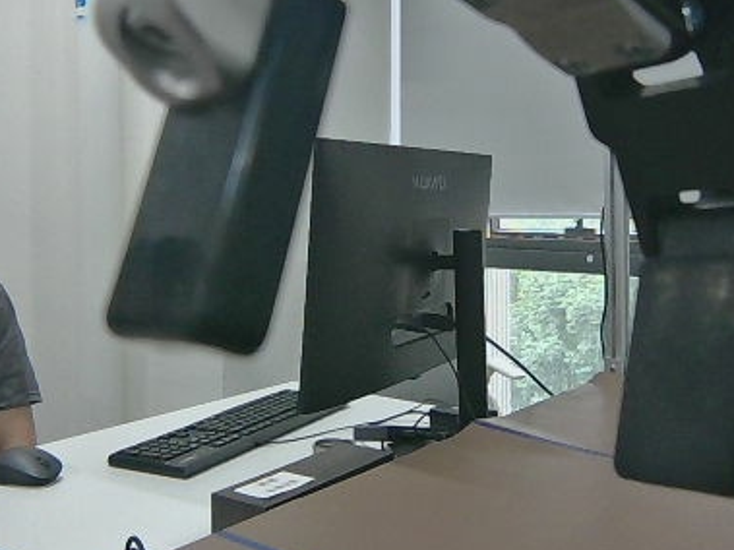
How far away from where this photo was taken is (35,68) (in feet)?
8.399

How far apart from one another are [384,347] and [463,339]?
11.3 cm

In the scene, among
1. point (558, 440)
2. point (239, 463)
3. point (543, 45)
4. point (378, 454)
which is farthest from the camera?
point (239, 463)

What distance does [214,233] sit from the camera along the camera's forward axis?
0.310 feet

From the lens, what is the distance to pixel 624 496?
2.780 ft

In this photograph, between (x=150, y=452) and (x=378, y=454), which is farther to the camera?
(x=150, y=452)

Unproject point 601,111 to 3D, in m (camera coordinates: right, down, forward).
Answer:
(0.047, -0.033, 0.177)

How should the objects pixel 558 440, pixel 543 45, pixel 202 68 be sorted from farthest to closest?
pixel 558 440 > pixel 543 45 > pixel 202 68

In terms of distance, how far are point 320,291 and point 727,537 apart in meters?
0.505

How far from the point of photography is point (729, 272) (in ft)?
0.571

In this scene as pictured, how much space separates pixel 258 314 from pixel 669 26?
8.8 cm

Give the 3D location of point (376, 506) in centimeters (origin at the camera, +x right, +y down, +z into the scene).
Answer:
(0.9, 21.0, 83.8)

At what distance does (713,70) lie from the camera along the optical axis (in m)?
0.156

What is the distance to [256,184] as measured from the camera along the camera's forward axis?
0.316ft

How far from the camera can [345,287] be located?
3.593 feet

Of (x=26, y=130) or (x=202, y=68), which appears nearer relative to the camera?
(x=202, y=68)

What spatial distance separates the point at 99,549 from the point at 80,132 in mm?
1765

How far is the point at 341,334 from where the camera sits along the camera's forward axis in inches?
43.39

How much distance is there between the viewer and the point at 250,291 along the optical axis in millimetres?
97

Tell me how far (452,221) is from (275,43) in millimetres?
1234

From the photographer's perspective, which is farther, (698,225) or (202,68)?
(698,225)

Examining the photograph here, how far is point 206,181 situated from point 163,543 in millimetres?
1004

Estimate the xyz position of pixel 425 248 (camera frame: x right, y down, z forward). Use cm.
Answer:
(8.1, -3.7, 125.7)
